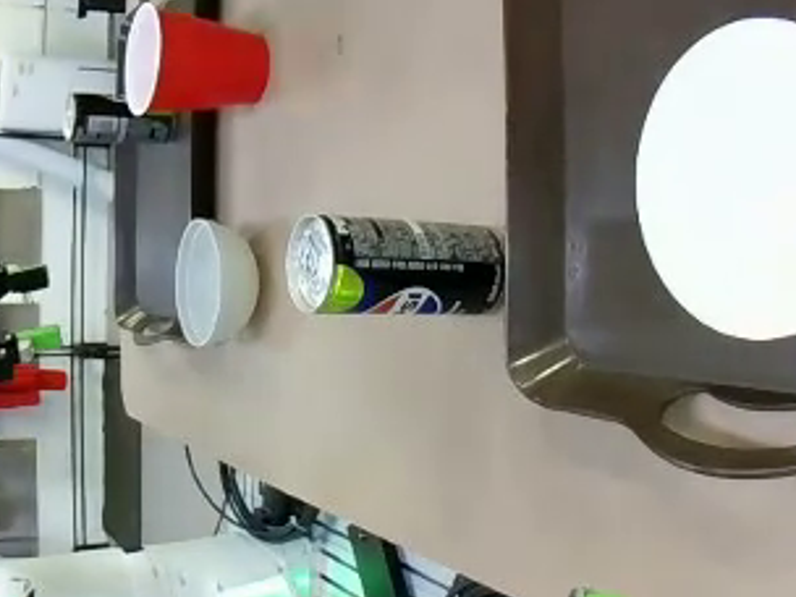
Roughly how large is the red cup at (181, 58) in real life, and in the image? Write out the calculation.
True size ≈ 12.6 cm
Opposite edges: (126, 58), (268, 58)
Size in pixels = 268 - 126 = 142 px
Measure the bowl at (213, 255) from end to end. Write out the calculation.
True size ≈ 10.6 cm
Opposite edges: (217, 223), (217, 344)
Size in pixels = 344 - 223 = 121 px
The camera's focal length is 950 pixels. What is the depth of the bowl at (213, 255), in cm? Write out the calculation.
Distance = focal length * true size / size in pixels = 950 * 10.6 / 121 = 83.2 cm
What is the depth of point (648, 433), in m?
0.401
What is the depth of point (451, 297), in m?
0.522
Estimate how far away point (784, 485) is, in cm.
35.1
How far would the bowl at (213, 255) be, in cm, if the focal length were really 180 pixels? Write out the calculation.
Distance = focal length * true size / size in pixels = 180 * 10.6 / 121 = 15.8 cm
